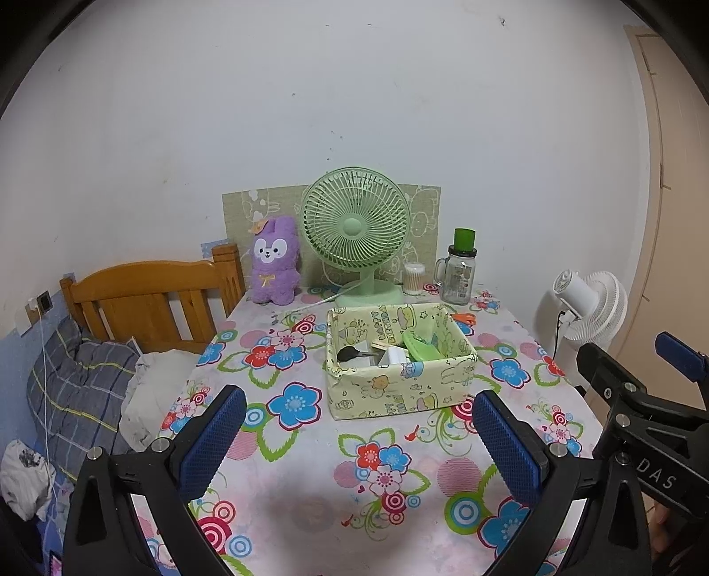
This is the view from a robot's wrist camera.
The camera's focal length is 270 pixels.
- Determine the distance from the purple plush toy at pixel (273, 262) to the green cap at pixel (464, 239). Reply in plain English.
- I get 46.2 cm.
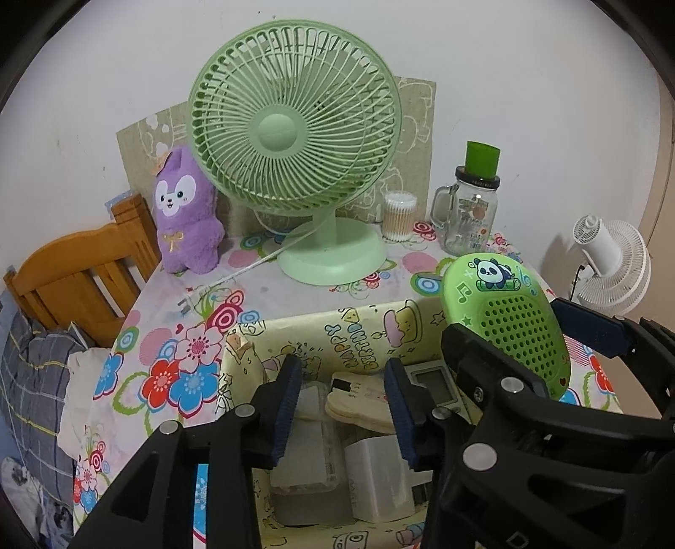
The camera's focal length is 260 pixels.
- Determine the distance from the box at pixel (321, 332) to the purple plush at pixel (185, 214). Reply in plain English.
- I get 31.1 cm.
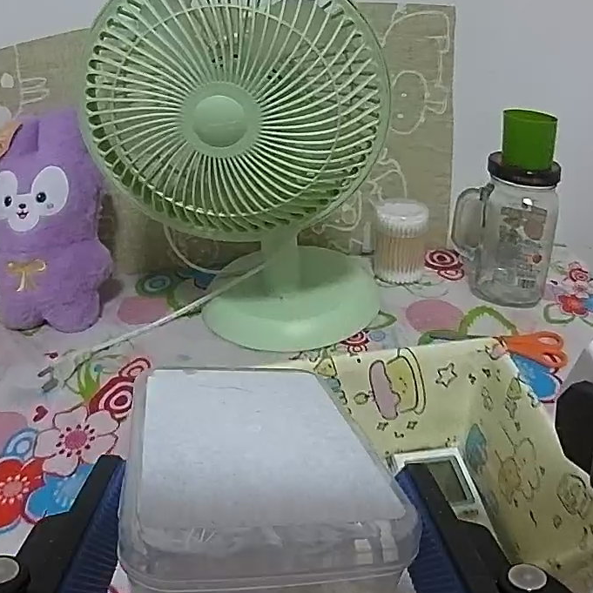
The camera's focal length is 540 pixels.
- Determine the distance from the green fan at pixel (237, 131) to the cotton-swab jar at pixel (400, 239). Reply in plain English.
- I get 25.6 cm.
